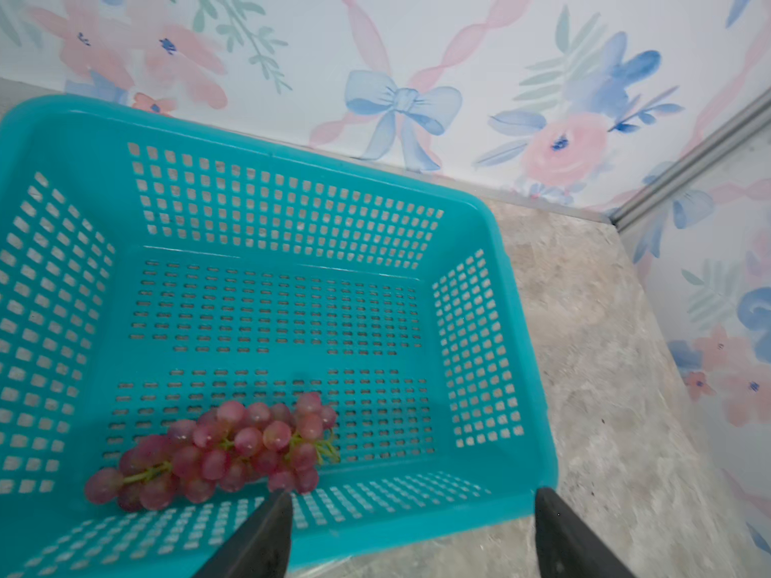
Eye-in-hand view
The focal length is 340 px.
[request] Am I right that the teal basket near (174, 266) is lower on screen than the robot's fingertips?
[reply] no
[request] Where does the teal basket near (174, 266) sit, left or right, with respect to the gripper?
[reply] left
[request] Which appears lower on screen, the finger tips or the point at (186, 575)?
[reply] the point at (186, 575)
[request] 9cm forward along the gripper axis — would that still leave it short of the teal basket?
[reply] yes
